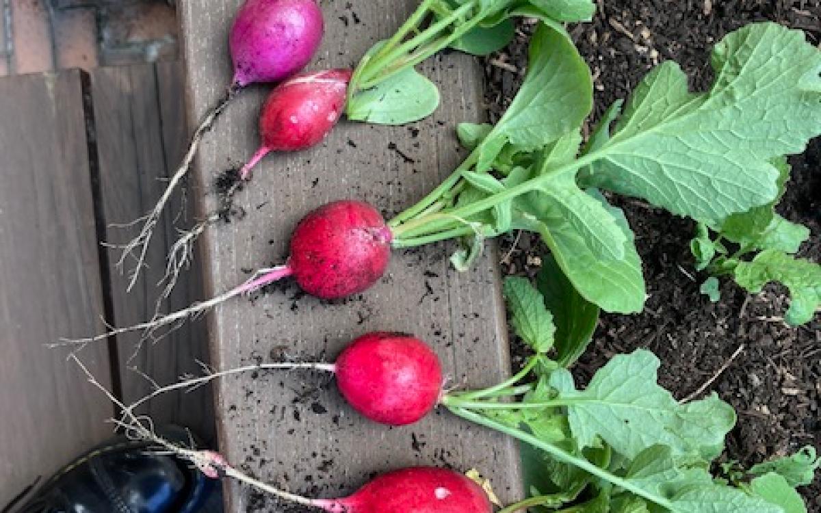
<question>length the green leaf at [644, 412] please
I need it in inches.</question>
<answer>Roughly 3.0 inches.</answer>
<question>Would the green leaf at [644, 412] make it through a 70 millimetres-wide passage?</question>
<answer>yes</answer>
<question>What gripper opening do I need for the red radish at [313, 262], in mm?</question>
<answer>Close to 34 millimetres.</answer>
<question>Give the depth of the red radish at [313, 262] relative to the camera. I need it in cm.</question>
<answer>I'd say 57.8 centimetres.</answer>
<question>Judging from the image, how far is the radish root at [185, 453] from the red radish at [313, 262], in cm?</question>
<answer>I get 10.2 centimetres.</answer>
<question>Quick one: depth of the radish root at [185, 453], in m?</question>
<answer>That's 0.586 metres.</answer>
